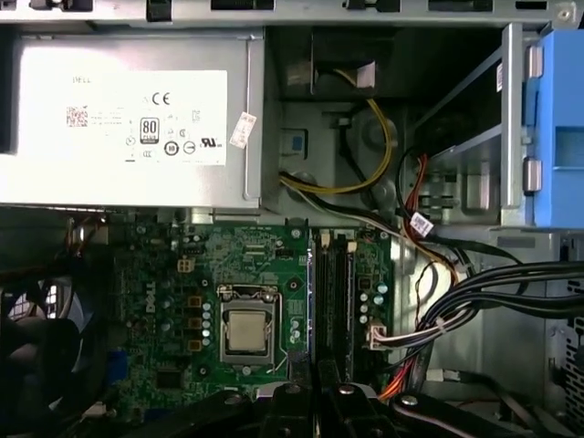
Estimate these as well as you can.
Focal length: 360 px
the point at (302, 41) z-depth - 6.9 inches.
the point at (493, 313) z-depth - 12.3 inches.
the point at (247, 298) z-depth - 11.8 inches.
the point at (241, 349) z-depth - 11.7 inches.
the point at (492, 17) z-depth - 5.9 inches.
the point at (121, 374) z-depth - 11.8 inches.
